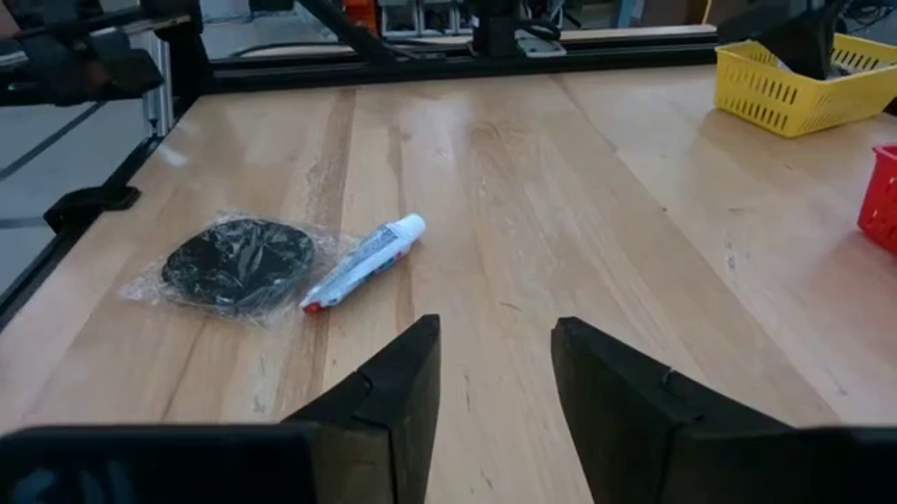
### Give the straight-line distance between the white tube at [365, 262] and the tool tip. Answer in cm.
Approx. 16.6 cm

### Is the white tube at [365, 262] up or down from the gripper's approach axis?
Down

